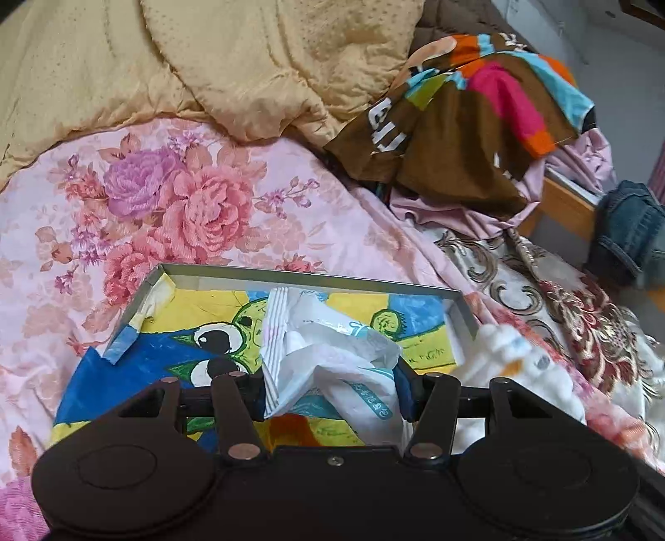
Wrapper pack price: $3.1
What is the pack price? The pack price is $3.1.
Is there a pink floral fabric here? Yes, there is.
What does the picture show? A black gripper is in front of a crumpled white wrapper and a colourful painted tray on a pink floral sheet, with blankets and clothes behind.
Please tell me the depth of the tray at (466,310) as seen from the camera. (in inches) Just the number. 12.6
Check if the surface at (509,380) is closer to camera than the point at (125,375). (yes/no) yes
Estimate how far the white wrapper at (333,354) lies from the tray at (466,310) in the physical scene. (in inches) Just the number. 9.7
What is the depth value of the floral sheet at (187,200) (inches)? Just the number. 14.7
